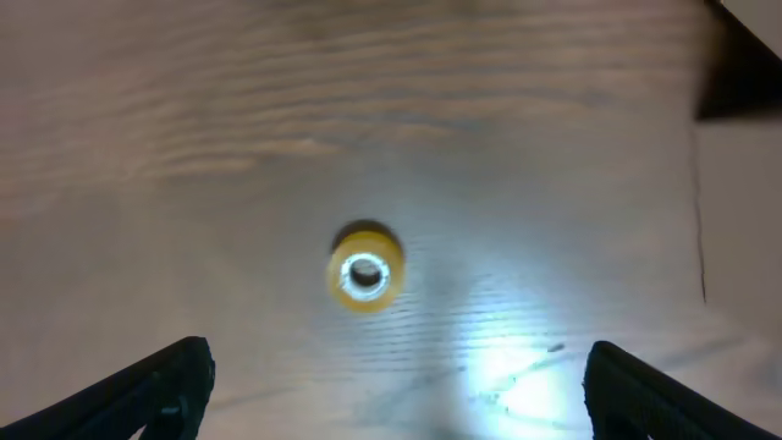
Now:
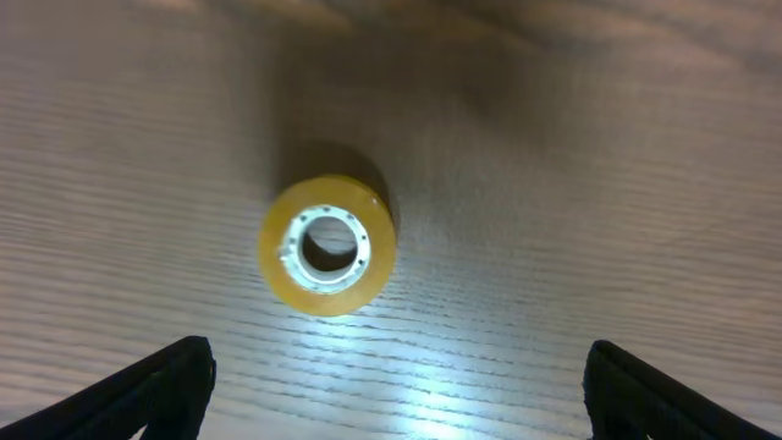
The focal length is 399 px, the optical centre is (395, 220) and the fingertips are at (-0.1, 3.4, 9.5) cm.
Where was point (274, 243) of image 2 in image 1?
[336, 280]
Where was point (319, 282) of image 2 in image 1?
[366, 295]
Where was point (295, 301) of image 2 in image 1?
[355, 307]
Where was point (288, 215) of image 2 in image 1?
[340, 263]
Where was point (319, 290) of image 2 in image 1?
[367, 299]
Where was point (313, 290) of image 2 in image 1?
[364, 299]
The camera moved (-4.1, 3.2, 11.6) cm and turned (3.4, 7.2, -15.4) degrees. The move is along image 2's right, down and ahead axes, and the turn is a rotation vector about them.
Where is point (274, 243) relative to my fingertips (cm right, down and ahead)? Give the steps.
Same point in image 1: (336, 280)
Lens distortion: small
With the camera's turn undone = (336, 280) rotated by (-3.4, -7.2, 15.4) degrees = (265, 281)
Parallax in y = 281 - 243 = 38 px
Pixels from centre = 281 - 220 = 61 px
Depth = (focal length × move down - pixels from centre × move ahead) / parallax = (399 × 3.2 - 61 × 11.6) / 38 = (1276.8 - 707.6) / 38 = 569.2 / 38 = 15.0 cm
Right of the camera = (x - centre x) × depth / focal length = (274 - 395) × 15.0 / 399 = -4.5 cm
Down from the camera = (y - centre y) × depth / focal length = (243 - 220) × 15.0 / 399 = 0.9 cm
Offset = (right, down, depth) - fingertips = (-4.5, 0.9, 15.0) - (-0.1, 3.4, 9.5) = (-4.4, -2.5, 5.5) cm
Would the fingertips close on that exact spot? no
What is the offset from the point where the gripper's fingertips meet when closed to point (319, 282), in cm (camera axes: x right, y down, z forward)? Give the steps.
Same point in image 1: (366, 295)
Lens distortion: small
With the camera's turn undone = (366, 295) rotated by (-3.4, -7.2, 15.4) degrees = (292, 304)
Parallax in x = 292 - 319 = -27 px
Pixels from centre = 292 - 395 = -103 px
Depth = (focal length × move right - pixels from centre × move ahead) / parallax = (399 × (-4.1) - (-103) × 11.6) / (-27) = (-1635.9 - (-1194.8)) / (-27) = -441.1 / (-27) = 16.3 cm
Right of the camera = (x - centre x) × depth / focal length = (319 - 395) × 16.3 / 399 = -3.1 cm
Down from the camera = (y - centre y) × depth / focal length = (282 - 220) × 16.3 / 399 = 2.5 cm
Offset = (right, down, depth) - fingertips = (-3.1, 2.5, 16.3) - (-0.1, 3.4, 9.5) = (-3.0, -0.9, 6.8) cm
Would the fingertips close on that exact spot? no
